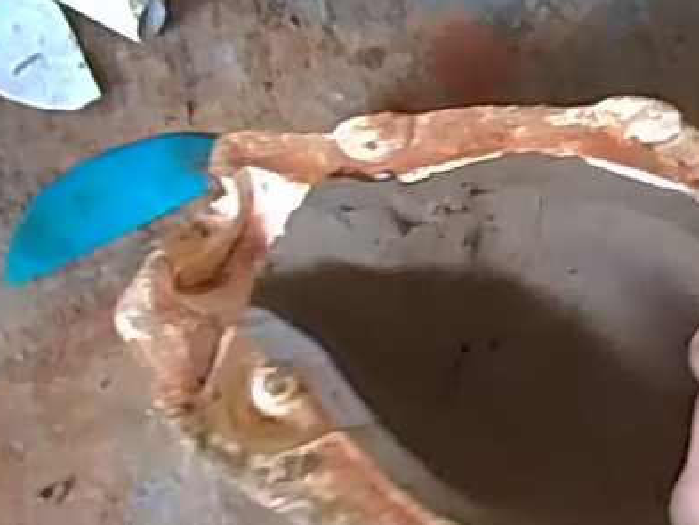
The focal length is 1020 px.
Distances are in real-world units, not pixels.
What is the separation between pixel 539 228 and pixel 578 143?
0.138 feet

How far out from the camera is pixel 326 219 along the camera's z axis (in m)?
0.407

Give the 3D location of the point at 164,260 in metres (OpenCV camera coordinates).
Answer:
(-0.075, -0.002, 0.423)

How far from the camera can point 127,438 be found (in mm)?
454

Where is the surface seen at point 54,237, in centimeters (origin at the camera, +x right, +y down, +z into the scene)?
(-13.4, -1.2, 47.6)

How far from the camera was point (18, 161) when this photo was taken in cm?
49.4

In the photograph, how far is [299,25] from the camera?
501 millimetres

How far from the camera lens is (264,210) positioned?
0.437 metres

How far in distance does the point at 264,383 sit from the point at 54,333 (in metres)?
0.127

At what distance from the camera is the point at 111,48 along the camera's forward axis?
50.2 centimetres

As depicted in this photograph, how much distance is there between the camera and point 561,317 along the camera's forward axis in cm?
44.0

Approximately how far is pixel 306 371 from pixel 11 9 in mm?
253

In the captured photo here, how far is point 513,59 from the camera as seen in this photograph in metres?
0.490

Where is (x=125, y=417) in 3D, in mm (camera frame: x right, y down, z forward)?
(-97, 66, 456)

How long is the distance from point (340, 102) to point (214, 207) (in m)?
0.090

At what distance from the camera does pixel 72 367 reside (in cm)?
46.4
